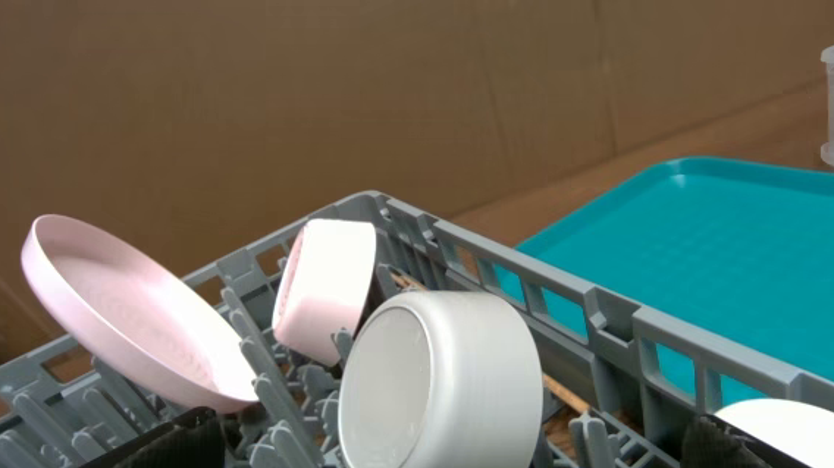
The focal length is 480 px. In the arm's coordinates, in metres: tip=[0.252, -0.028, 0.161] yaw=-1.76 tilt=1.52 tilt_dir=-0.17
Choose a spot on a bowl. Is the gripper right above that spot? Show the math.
Bowl: pixel (430, 385)
Spot straight below the gripper: below the picture
Error right in the picture ≈ -0.027 m
Error up in the picture ≈ 0.080 m
Picture right, in the arm's axes = (cos(yaw), sin(yaw)) = (cos(-1.76), sin(-1.76)) = (-0.188, -0.982)
Picture up, in the arm's axes = (-sin(yaw), cos(yaw)) = (0.982, -0.188)
Move = error right * picture right + error up * picture up = -0.027 * (-0.188, -0.982) + 0.080 * (0.982, -0.188) = (0.084, 0.011) m
Goal = tip + move = (0.252, -0.028) + (0.084, 0.011) = (0.336, -0.017) m
Length of the move = sqrt(0.084^2 + 0.011^2) = 0.085 m
Lined up (within 0.02 m)? 0.085 >= 0.02, so no
